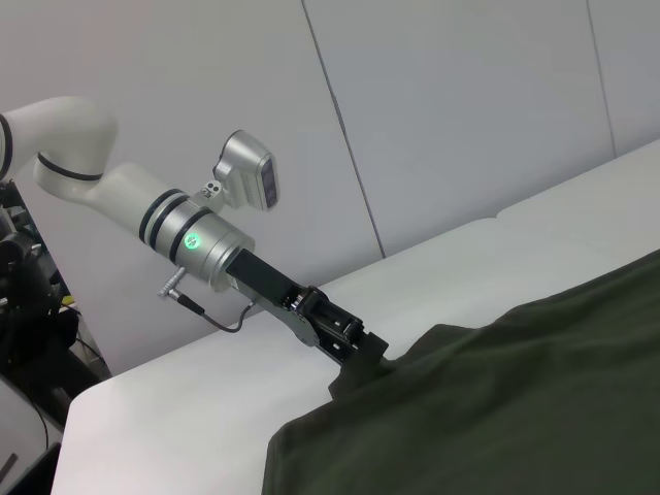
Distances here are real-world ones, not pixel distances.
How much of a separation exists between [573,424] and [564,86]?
610 mm

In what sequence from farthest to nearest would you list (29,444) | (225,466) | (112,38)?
(29,444)
(112,38)
(225,466)

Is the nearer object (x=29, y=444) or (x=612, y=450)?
(x=612, y=450)

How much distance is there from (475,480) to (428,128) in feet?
1.831

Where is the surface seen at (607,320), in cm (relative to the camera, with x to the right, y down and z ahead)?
(22.8, 5.9, 52.8)

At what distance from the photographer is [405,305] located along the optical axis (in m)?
0.708

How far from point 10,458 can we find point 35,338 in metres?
0.329

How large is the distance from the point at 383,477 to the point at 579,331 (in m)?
0.209

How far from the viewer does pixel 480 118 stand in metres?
0.878

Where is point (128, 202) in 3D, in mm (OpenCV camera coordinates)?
(-174, -39, 526)

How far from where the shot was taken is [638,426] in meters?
0.403

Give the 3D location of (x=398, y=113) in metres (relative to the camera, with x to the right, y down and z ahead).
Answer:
(0.084, -0.184, 0.848)

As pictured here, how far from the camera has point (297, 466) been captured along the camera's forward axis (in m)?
0.485

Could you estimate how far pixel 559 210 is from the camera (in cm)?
81.8

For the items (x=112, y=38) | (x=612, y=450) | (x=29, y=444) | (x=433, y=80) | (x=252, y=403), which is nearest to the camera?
(x=612, y=450)

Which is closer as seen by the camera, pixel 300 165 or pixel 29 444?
pixel 300 165

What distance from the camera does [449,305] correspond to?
671 mm

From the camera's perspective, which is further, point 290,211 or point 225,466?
point 290,211

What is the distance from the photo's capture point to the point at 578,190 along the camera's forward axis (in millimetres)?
865

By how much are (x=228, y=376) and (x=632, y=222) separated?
0.484 m

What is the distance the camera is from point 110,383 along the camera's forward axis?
0.793 m

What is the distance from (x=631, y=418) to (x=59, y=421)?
1.826 meters

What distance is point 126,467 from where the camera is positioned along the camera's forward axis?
590 millimetres
